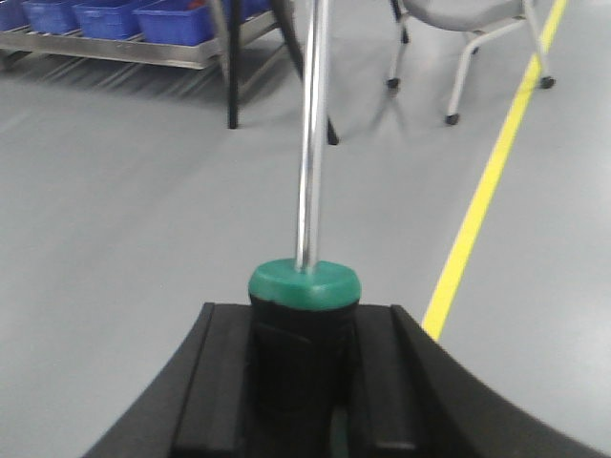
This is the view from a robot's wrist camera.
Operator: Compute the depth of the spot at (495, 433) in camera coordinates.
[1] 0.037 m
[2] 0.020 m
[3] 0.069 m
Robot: 3
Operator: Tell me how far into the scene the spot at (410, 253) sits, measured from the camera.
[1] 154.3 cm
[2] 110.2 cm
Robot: 1
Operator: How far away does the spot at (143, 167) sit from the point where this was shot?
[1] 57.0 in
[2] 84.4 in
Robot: 2
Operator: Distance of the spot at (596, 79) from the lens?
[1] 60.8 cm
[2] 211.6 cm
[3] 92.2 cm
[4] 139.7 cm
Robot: 2
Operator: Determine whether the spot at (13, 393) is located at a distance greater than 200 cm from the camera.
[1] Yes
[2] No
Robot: 2
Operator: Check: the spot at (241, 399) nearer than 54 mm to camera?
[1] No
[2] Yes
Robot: 1
